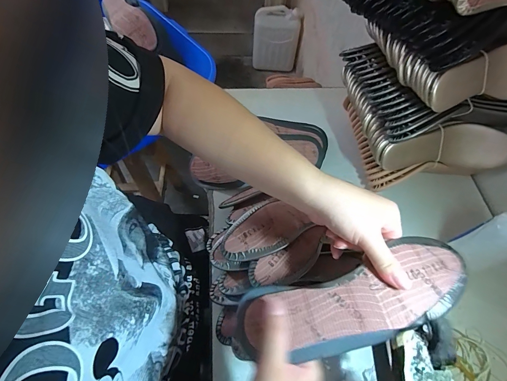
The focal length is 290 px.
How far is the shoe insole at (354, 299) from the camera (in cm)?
29.5
